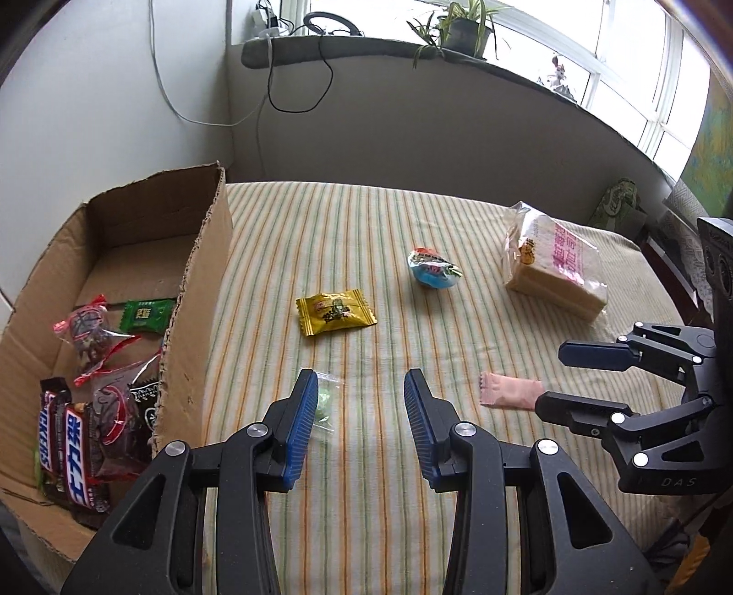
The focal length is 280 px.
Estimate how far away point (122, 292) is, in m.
0.164
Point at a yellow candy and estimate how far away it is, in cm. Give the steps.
Pixel: (321, 312)
Opposite edges: (299, 317), (368, 305)
Apparent size = sqrt((368 - 299)^2 + (317 - 305)^2) = 70 px
True size: about 4.5 cm
Distance from the camera = focal length * true size / apparent size = 280 * 4.5 / 70 = 18.0 cm
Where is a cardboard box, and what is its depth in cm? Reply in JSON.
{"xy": [154, 238], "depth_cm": 20.4}
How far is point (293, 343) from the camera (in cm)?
16.3
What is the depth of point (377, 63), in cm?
43.0
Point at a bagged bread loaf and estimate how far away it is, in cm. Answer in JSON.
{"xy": [553, 265], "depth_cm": 18.8}
